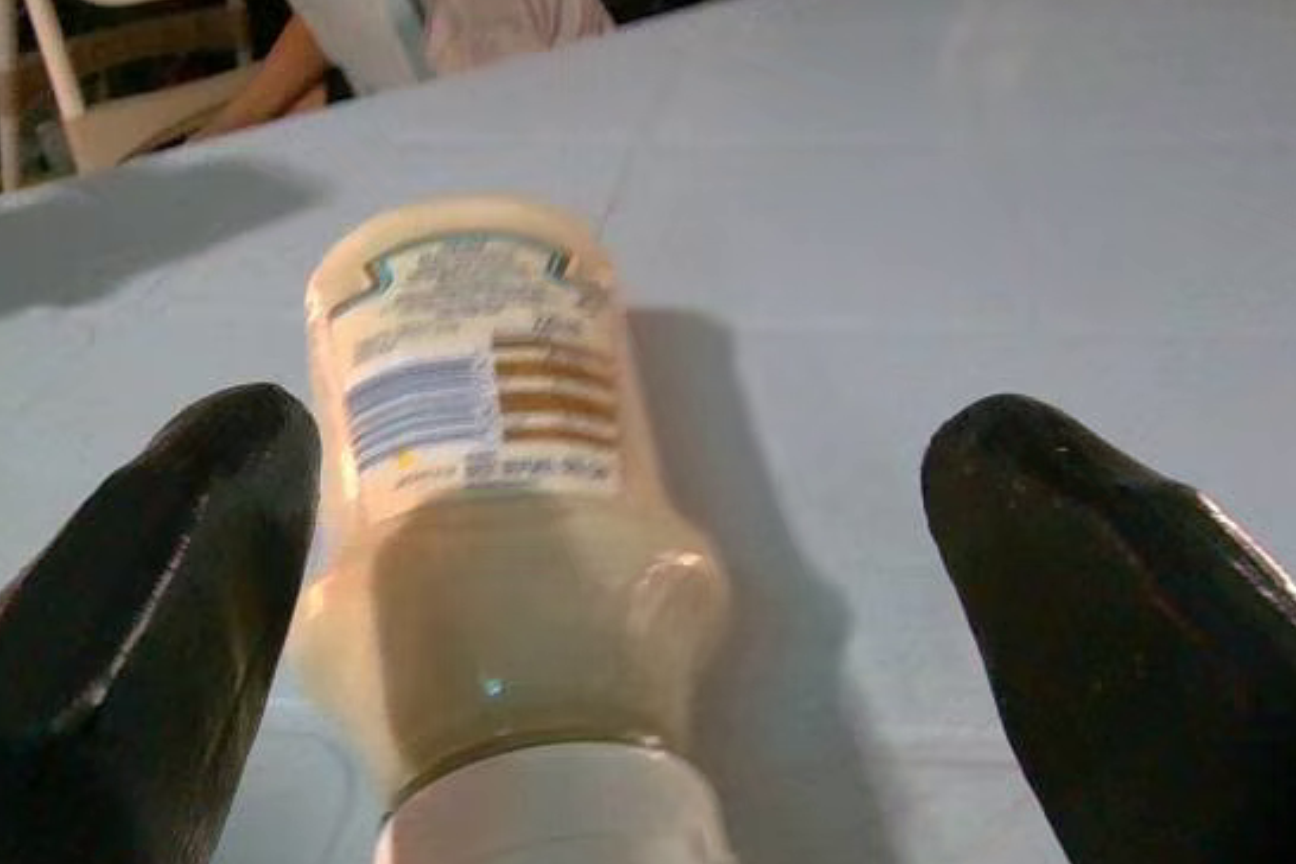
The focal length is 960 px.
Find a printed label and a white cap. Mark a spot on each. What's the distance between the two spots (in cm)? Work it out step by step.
Printed label: pixel (473, 345), depth ≈ 15.4 cm
White cap: pixel (575, 850), depth ≈ 9.6 cm
Offset in the image plane ≈ 5.5 cm
Depth offset = 15.4 - 9.6 = 5.8 cm
Straight-line distance = √(offset in the image plane² + depth offset²) = √(5.5² + 5.8²) = 8.0 cm
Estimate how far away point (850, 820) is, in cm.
13.8
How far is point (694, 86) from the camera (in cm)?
35.7
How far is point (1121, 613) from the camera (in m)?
0.071
